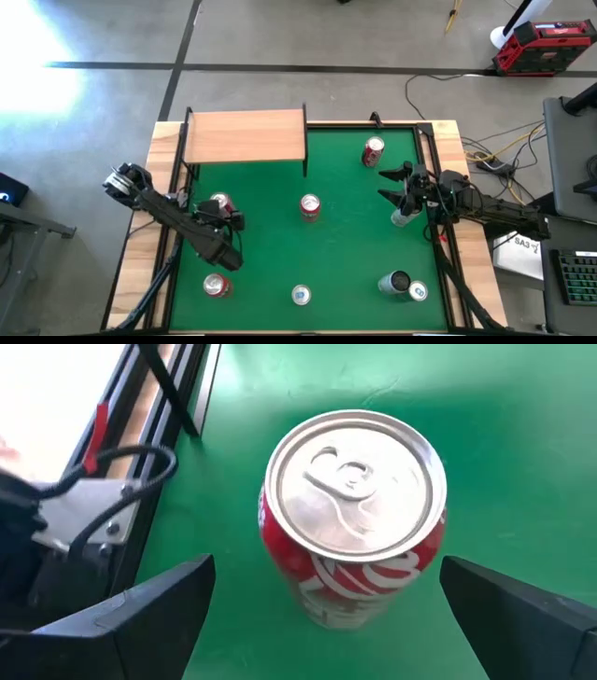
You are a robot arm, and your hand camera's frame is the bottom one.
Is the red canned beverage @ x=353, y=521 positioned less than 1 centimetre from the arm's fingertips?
no
